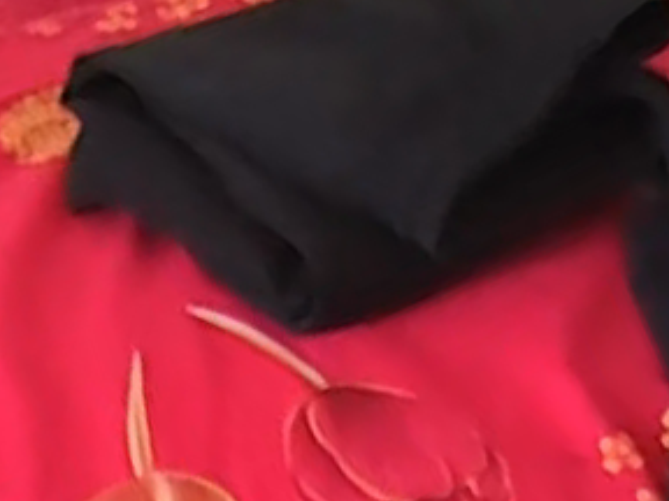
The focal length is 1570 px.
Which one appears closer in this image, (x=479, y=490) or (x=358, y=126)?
(x=479, y=490)

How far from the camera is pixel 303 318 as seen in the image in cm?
81.4

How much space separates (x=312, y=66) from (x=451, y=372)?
0.692 ft

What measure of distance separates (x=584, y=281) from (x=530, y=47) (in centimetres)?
13.6

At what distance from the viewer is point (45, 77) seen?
1.027 metres

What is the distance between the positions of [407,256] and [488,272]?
48 millimetres

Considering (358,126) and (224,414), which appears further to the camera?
(358,126)

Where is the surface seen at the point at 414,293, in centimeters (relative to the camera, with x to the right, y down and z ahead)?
(4.1, 2.2, 81.0)

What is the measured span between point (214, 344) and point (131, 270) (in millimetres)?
75

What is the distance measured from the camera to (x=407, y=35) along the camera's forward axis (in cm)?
90.0

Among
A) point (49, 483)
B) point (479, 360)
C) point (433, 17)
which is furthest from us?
point (433, 17)

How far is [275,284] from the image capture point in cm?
82.2

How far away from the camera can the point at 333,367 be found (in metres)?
0.786

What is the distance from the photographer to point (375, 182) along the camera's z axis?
829 mm

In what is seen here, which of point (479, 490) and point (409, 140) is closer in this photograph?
point (479, 490)

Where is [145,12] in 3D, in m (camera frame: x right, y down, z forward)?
(-0.136, -0.171, 1.138)

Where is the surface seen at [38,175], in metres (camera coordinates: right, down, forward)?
(-0.171, -0.043, 0.913)

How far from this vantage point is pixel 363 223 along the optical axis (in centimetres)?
81.5

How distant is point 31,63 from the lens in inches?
41.26

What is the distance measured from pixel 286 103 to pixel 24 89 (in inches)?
8.61

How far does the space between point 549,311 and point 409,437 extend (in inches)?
4.90

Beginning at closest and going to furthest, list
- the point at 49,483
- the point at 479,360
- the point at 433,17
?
the point at 49,483 < the point at 479,360 < the point at 433,17

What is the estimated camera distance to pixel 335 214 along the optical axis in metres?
0.823
